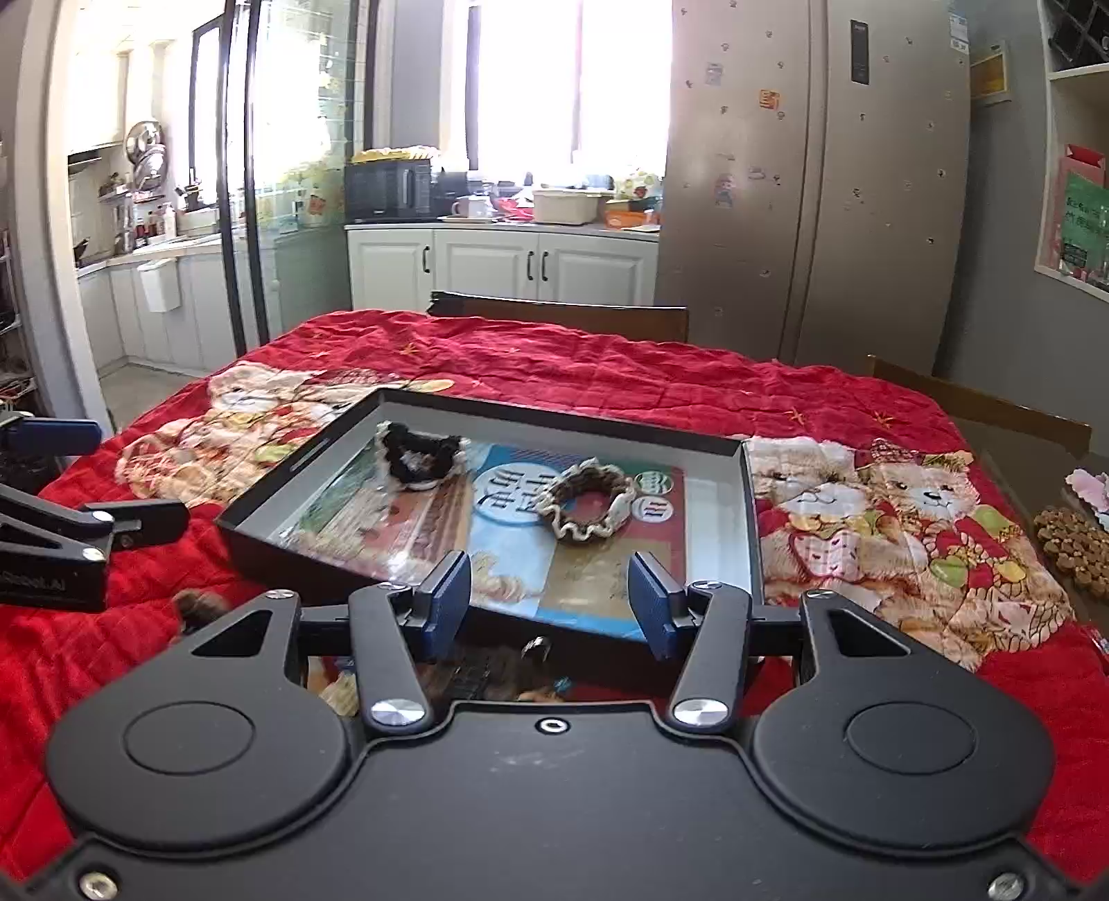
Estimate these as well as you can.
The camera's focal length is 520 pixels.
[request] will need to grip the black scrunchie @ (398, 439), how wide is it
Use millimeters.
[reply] 52
